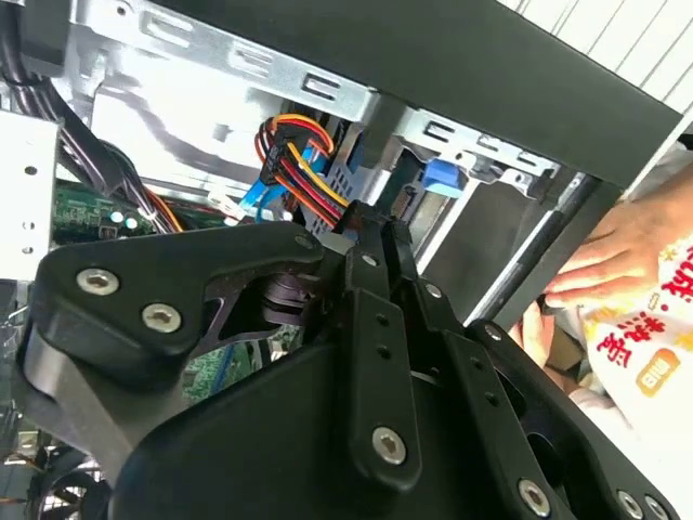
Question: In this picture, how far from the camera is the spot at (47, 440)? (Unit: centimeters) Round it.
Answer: 36 centimeters

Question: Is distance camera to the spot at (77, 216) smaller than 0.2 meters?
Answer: No

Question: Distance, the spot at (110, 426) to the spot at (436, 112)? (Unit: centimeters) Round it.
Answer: 13 centimeters

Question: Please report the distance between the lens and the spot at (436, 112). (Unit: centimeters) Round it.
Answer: 14 centimeters

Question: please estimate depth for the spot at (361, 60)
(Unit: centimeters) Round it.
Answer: 13 centimeters

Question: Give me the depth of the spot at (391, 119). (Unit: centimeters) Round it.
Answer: 14 centimeters

